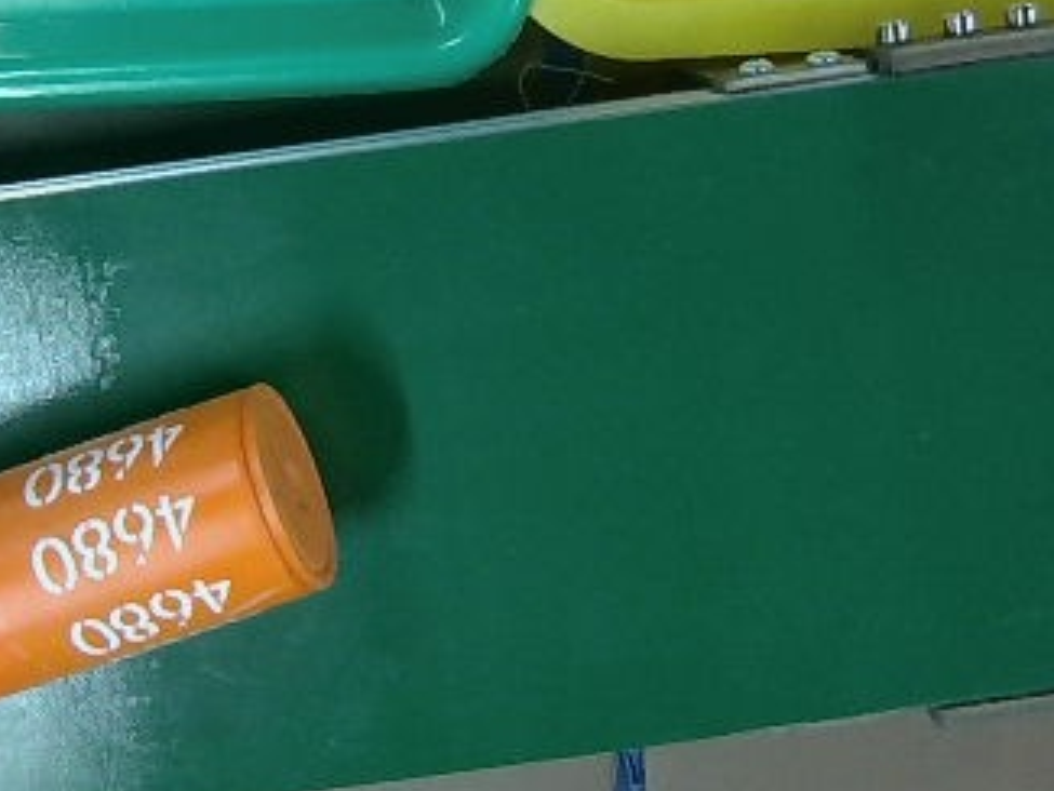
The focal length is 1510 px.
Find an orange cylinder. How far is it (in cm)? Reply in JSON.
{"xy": [163, 530], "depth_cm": 30.6}
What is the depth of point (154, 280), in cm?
33.1
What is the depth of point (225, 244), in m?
0.329
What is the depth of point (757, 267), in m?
0.334
